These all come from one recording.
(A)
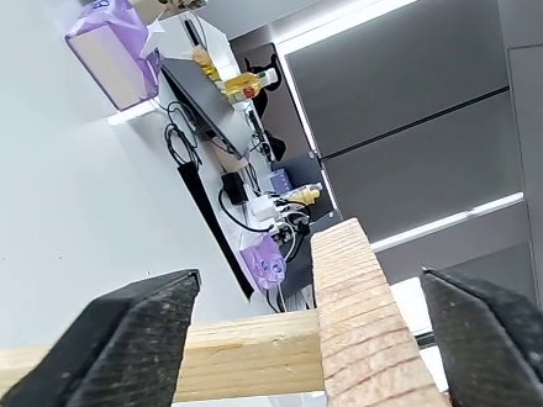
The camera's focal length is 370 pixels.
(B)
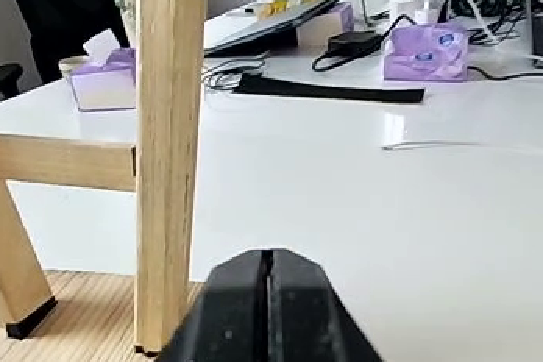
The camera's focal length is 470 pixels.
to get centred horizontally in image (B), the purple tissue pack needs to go left.
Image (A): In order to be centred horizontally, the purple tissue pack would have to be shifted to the right.
